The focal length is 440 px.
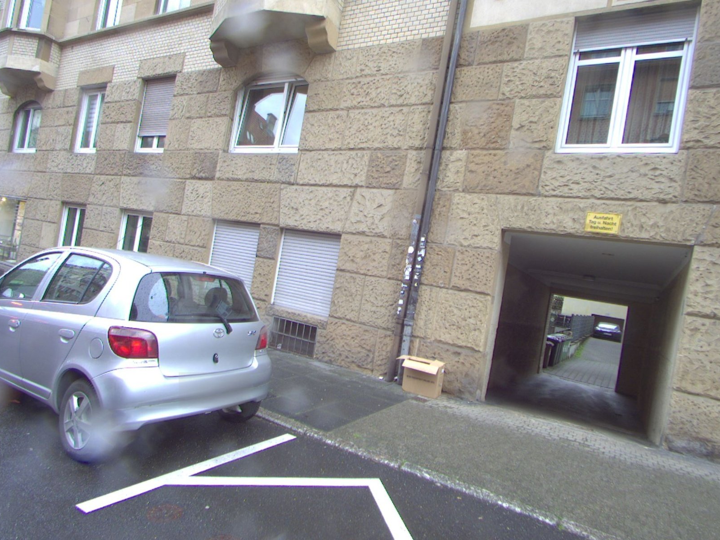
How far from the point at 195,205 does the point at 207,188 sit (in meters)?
0.47

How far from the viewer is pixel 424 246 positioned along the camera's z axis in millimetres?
6680

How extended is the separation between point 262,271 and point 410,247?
312 cm

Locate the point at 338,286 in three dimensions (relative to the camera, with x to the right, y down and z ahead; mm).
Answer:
(-358, 268, 7487)

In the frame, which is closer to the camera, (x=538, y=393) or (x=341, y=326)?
(x=341, y=326)

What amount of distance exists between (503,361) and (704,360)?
519 centimetres

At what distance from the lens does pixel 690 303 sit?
4974mm

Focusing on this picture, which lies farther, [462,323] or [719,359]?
[462,323]

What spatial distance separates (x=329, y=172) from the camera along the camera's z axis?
7853 millimetres

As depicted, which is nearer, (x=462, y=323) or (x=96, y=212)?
(x=462, y=323)

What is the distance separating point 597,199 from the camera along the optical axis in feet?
18.4

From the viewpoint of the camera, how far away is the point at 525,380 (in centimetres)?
1183

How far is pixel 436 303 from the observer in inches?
258

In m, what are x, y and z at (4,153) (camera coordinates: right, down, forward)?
(-11.72, -3.68, 14.88)

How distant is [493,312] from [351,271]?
7.83 ft

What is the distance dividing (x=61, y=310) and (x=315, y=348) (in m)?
4.53

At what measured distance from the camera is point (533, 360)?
43.2ft

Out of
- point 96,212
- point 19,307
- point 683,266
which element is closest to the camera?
point 19,307

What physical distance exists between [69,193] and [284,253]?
797 centimetres

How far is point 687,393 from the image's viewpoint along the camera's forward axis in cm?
494

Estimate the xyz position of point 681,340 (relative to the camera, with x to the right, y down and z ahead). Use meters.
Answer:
(3.76, 0.79, 5.13)

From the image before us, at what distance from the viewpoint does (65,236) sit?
12.7 metres

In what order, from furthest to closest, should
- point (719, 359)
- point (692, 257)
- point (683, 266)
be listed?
point (683, 266) > point (692, 257) > point (719, 359)
